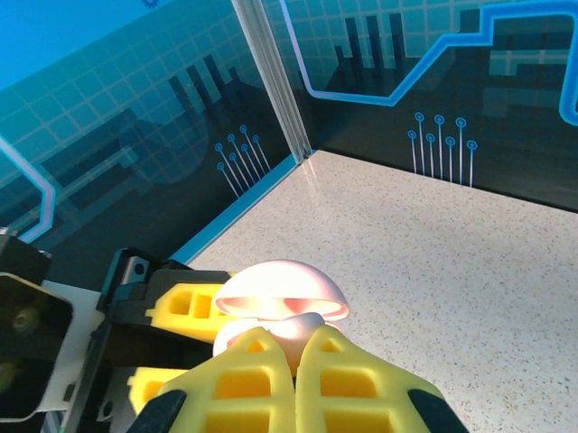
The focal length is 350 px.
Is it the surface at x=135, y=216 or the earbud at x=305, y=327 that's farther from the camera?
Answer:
the surface at x=135, y=216
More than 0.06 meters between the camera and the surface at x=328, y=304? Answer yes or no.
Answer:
yes
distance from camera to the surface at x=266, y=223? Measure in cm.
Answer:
about 74.3 centimeters
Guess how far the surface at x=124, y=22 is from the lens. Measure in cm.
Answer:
about 58.8 centimeters
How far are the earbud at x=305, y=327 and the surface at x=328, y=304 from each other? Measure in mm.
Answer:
about 34 millimeters
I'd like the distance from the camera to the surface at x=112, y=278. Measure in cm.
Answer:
about 17.5 centimeters
